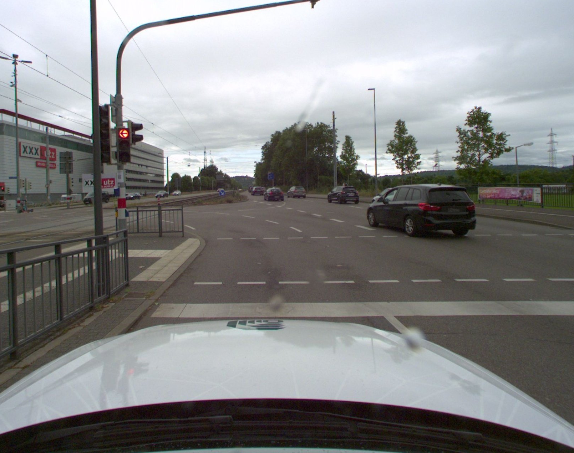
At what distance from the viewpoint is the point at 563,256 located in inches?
323

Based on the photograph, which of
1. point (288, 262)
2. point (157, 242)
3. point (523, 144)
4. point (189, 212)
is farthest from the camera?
point (523, 144)

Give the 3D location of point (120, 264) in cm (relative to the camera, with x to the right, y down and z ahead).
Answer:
(-257, 58, 515)

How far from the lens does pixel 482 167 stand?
25.6 metres

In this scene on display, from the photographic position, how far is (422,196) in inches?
430

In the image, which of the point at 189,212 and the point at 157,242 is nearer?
the point at 157,242

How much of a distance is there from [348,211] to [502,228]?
30.6 ft

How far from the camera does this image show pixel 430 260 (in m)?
7.64

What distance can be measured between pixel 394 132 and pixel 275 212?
69.3 ft

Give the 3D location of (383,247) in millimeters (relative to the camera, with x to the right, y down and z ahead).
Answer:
(2365, 500, 9101)

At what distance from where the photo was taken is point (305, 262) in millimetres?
7468

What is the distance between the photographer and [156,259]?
743 cm

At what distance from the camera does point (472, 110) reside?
25538 mm

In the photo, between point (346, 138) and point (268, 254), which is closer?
point (268, 254)

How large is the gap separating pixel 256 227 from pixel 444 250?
7.03m

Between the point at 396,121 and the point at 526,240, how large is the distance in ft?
93.1

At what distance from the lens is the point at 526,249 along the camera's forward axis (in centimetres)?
892

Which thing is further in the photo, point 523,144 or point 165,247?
point 523,144

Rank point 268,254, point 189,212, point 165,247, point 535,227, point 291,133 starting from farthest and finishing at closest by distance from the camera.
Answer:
point 291,133 > point 189,212 > point 535,227 > point 165,247 > point 268,254

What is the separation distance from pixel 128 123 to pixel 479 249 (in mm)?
8939

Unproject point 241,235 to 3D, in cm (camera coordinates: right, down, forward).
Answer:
(-158, 27, 1163)

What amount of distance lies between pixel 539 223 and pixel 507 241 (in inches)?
229

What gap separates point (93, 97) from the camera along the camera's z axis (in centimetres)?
458
